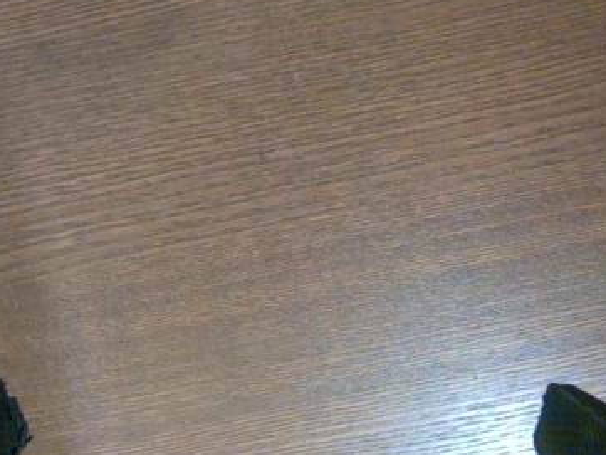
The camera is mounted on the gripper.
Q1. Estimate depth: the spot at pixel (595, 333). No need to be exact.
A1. Roughly 25 centimetres

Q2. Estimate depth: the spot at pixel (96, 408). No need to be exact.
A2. Roughly 26 centimetres

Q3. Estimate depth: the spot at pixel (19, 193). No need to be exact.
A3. Roughly 26 centimetres

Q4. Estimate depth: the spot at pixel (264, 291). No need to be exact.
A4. Roughly 26 centimetres

